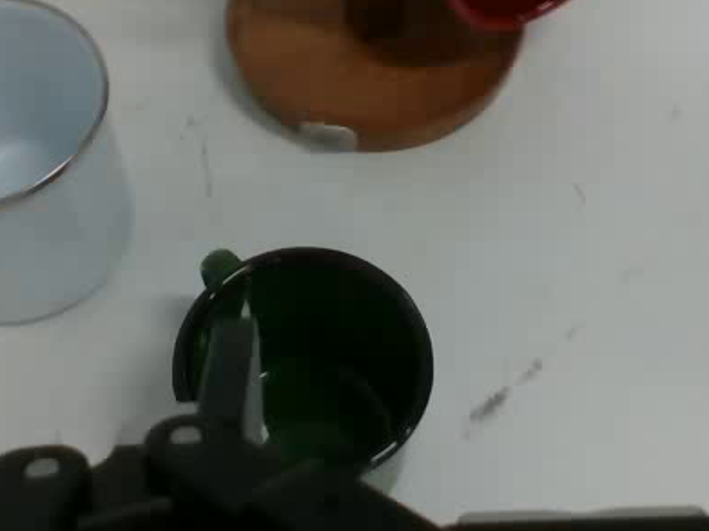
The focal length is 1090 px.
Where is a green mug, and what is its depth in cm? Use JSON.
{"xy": [343, 343], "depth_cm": 42.8}
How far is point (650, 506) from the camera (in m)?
0.425
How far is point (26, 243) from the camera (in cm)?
41.2
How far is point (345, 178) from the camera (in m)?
0.507
